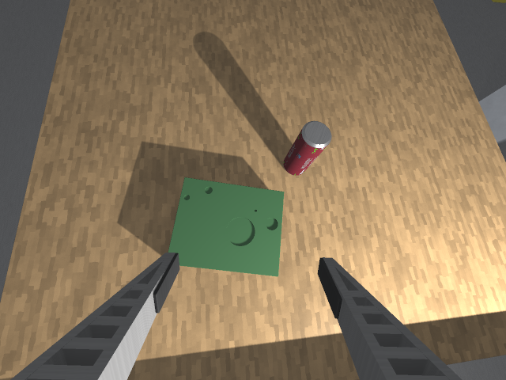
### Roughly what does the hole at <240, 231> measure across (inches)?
2.0 in

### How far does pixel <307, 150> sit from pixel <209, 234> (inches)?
8.8 in

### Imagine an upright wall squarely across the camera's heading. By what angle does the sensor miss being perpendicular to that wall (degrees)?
19°

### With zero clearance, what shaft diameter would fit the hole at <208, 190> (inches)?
0.6 in

